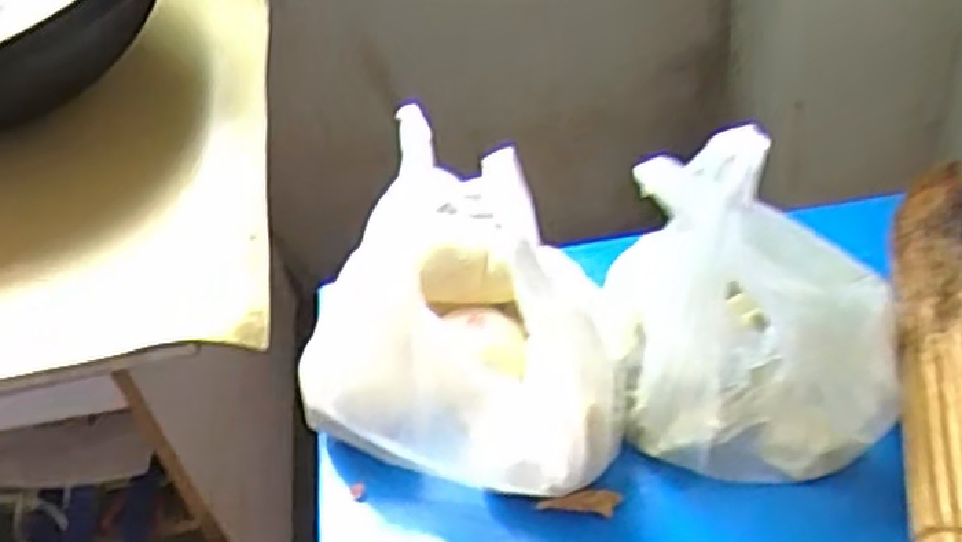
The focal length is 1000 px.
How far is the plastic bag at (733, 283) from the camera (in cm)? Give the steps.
Edges: (751, 125), (751, 482)
Real size ≈ 19.8 cm
Size in pixels = 482 - 125 = 357 px
Depth = focal length * real size / size in pixels = 1000 * 19.8 / 357 = 55.5 cm
